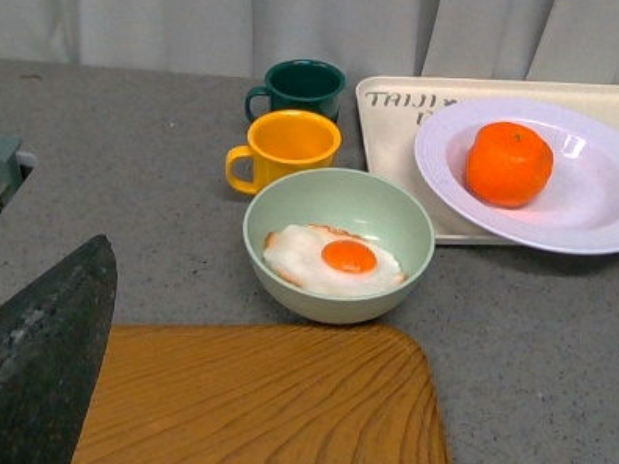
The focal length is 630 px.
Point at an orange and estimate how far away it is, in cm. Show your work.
Pixel: (508, 163)
Opposite edges: (470, 147), (546, 182)
Span in the image = √((546 - 470)² + (182 - 147)²) = 84 px
True span ≈ 6.9 cm
Distance from the camera = focal length · true span / span in the image = 630 · 6.9 / 84 = 51.8 cm
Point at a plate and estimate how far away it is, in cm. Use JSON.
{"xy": [605, 201], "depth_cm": 57.3}
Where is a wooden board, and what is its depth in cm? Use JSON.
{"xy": [237, 414], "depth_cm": 36.2}
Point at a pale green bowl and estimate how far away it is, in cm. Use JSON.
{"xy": [343, 198], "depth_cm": 49.9}
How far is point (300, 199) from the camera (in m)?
0.493
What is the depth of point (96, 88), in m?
0.707
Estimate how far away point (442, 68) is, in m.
0.718
